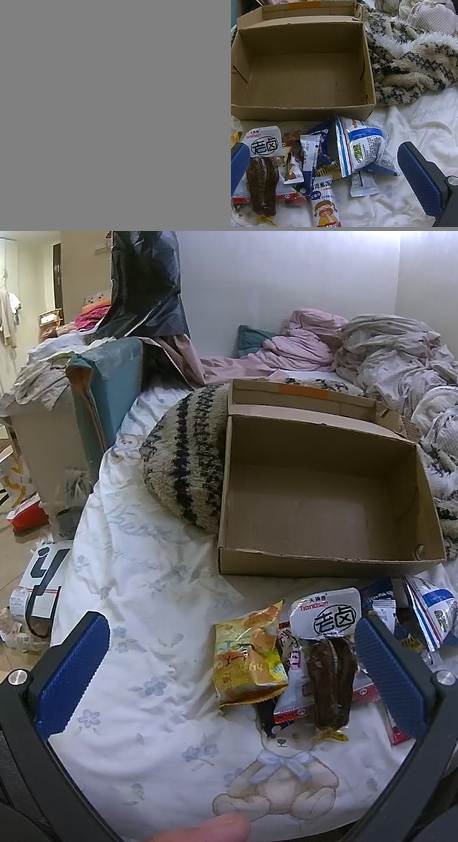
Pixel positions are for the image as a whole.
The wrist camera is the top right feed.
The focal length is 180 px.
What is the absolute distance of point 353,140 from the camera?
259mm

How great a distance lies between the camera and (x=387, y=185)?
0.266m

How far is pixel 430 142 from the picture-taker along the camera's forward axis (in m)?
0.315

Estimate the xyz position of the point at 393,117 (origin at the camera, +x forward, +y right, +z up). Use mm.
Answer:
(351, 99, -9)

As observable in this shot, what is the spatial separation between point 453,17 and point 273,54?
24.60 inches

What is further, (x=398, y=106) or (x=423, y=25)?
(x=423, y=25)

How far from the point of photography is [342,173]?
23.4cm

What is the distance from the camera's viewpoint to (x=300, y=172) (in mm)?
241

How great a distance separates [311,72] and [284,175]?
9.77 inches

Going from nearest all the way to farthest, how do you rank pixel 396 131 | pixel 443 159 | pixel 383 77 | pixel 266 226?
pixel 266 226
pixel 443 159
pixel 396 131
pixel 383 77

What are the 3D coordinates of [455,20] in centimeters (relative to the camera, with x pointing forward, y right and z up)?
(49.5, 41.8, 31.7)

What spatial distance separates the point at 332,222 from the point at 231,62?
13.52 inches

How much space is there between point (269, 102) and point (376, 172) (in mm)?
266

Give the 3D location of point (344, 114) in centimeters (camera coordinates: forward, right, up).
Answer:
(30.4, 0.0, -0.1)

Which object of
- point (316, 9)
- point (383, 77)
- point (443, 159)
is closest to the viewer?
point (443, 159)

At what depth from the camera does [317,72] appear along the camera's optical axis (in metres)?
0.405

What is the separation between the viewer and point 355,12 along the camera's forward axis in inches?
17.67

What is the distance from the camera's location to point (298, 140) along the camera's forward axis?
0.929 feet

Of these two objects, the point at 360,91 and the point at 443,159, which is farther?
the point at 360,91

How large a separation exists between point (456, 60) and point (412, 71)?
15.8 cm

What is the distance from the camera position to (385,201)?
0.816ft

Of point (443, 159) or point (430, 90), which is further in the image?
point (430, 90)

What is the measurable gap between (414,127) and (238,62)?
398 mm
